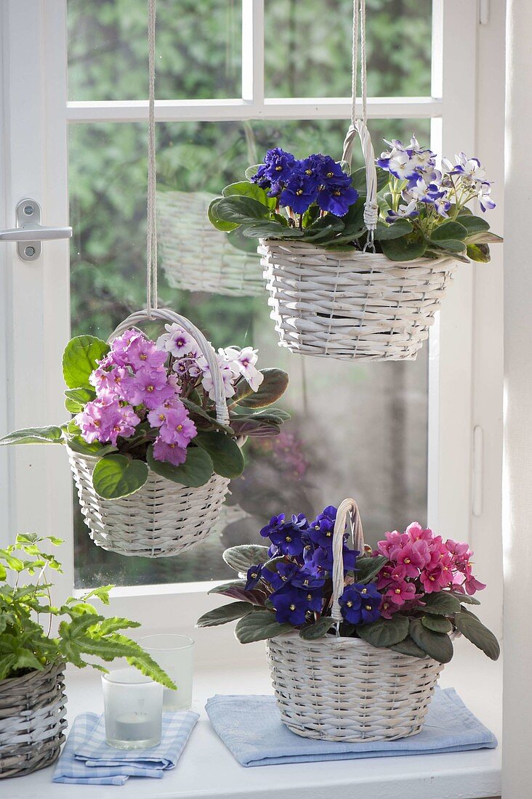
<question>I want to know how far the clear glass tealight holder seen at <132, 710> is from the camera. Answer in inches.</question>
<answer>~63.2 in</answer>
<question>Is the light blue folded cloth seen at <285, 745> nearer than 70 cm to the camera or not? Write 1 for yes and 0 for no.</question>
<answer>0</answer>
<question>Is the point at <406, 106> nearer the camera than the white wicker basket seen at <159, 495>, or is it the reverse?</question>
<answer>the white wicker basket seen at <159, 495></answer>
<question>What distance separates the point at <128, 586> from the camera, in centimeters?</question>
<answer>~189.9 cm</answer>
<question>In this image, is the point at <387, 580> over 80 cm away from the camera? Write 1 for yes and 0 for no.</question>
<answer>1</answer>
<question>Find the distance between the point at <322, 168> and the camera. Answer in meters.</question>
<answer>~1.474 m</answer>
